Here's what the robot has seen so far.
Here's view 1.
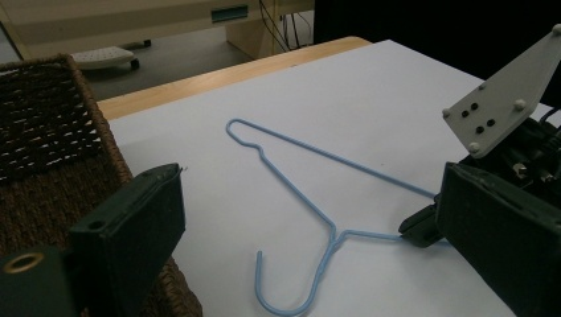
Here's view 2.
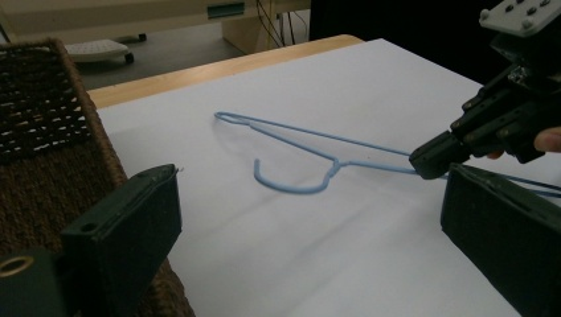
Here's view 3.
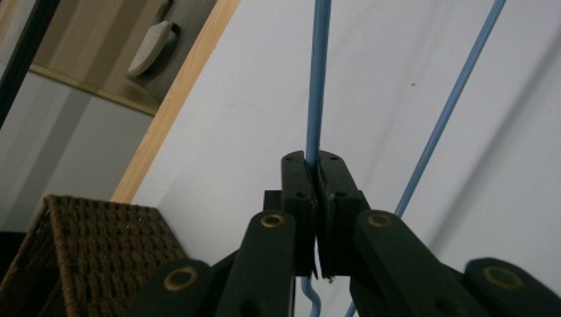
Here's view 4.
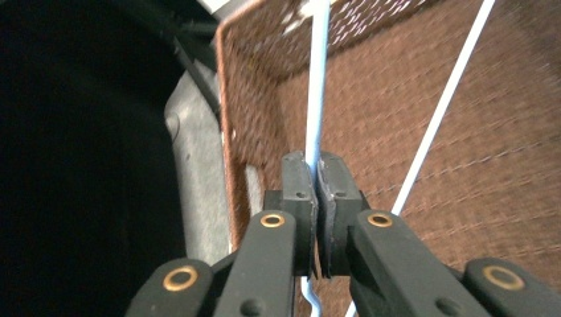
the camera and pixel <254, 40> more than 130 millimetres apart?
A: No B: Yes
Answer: B
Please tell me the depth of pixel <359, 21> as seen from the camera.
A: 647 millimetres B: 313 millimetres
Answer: B
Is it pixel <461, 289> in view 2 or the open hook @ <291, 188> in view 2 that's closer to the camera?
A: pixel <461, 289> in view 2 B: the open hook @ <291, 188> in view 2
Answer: A
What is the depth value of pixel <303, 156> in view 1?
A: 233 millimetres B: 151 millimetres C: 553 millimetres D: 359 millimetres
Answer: D
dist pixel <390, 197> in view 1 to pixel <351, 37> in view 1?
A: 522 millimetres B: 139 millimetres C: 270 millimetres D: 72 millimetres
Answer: A
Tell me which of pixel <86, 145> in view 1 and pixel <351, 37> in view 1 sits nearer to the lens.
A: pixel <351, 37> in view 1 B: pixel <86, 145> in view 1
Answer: B
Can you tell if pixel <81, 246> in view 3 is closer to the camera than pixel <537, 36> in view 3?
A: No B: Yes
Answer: A
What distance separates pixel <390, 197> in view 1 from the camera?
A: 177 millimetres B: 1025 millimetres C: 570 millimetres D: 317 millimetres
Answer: D
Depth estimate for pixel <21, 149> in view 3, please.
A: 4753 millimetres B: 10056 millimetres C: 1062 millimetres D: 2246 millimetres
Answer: C
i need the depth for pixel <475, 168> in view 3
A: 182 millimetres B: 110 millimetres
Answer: A
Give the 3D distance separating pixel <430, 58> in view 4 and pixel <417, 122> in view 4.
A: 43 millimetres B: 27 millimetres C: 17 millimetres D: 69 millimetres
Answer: D
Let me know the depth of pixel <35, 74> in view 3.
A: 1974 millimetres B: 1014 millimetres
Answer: B
